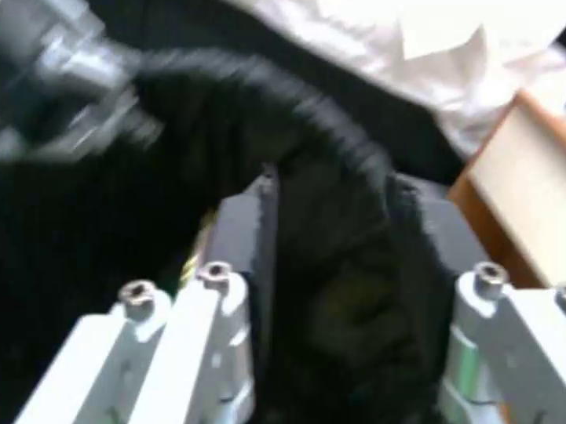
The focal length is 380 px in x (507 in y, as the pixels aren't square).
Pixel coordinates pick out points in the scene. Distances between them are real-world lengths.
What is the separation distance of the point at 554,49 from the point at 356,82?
1.741ft

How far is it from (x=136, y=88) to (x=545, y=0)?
92.0cm

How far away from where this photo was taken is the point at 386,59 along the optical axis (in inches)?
26.09

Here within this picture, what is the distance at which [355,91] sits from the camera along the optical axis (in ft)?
2.344

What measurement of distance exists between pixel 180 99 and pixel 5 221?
102 mm

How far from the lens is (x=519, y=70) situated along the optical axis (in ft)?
2.696

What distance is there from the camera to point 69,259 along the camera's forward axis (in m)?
0.239

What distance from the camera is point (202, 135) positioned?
0.821 ft

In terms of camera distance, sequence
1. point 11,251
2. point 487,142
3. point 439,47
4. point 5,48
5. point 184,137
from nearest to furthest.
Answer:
point 5,48, point 11,251, point 184,137, point 439,47, point 487,142

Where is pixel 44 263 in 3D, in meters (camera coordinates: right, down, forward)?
(-0.136, 0.022, 0.225)

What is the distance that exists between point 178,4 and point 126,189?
16.41 inches

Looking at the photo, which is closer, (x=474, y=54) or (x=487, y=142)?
(x=474, y=54)

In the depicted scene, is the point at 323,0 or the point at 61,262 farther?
the point at 323,0

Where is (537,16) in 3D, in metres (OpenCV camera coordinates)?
(0.546, -0.316, 0.778)

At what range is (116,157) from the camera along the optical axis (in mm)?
229

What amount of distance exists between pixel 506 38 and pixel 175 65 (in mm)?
796

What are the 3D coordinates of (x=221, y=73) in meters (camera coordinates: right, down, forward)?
(-0.037, -0.064, 0.234)

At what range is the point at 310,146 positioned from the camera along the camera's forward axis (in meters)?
0.248

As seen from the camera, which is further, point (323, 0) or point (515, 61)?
point (515, 61)

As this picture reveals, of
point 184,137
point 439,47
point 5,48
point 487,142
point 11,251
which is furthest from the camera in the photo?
point 487,142

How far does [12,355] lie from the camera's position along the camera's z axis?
0.219 meters

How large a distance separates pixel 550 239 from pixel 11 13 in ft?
2.520

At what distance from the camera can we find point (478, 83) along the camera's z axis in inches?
26.18
